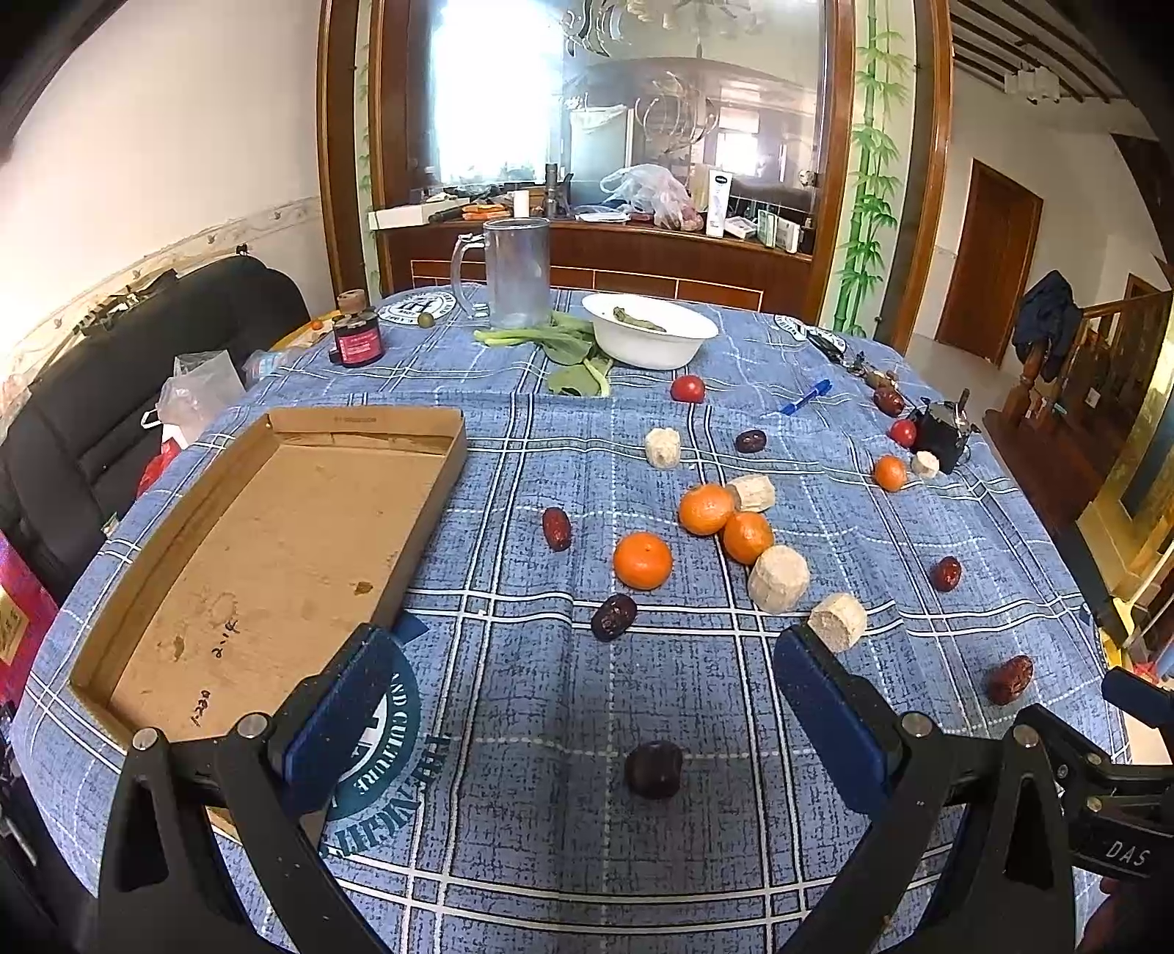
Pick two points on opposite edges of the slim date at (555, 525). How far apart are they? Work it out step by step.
Actual span: about 2.8 cm
Opposite edges: (551, 507), (562, 551)
Span in pixels = sqrt((562 - 551)^2 + (551 - 507)^2) = 45 px
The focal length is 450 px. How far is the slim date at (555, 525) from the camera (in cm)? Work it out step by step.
Depth = focal length * actual span / span in pixels = 450 * 2.8 / 45 = 28.0 cm
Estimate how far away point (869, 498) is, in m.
0.325
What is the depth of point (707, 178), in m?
0.808
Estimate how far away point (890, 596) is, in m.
0.241
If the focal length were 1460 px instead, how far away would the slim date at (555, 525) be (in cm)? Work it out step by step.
Depth = focal length * actual span / span in pixels = 1460 * 2.8 / 45 = 90.8 cm
